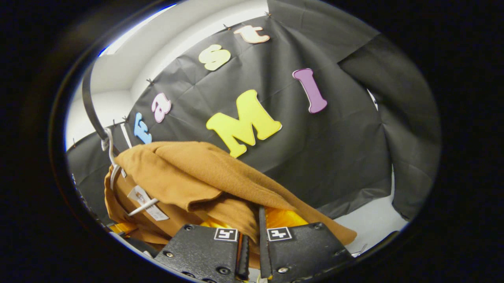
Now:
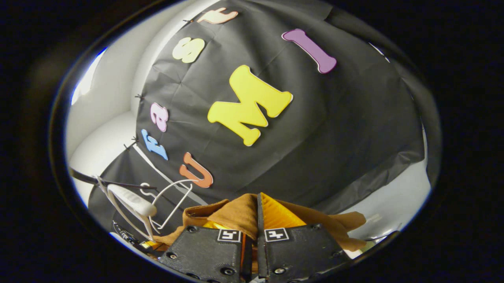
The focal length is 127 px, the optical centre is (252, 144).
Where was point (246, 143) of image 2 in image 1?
[232, 155]
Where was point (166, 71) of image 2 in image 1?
[186, 69]
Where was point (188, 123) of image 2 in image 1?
[186, 123]
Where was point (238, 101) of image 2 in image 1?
[237, 118]
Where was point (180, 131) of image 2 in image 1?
[174, 127]
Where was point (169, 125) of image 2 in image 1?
[166, 118]
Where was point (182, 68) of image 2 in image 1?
[201, 73]
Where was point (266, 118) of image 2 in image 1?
[255, 139]
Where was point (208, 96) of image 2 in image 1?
[213, 105]
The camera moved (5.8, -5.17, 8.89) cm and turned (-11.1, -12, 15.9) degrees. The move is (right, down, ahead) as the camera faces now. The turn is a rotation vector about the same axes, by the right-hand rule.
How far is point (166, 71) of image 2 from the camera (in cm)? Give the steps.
Match in image 1: (186, 69)
Lens distortion: too large to triangulate
Depth ≈ 53.7 cm
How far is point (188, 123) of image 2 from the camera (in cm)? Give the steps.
Match in image 1: (186, 123)
Lens distortion: too large to triangulate
Depth ≈ 63.8 cm
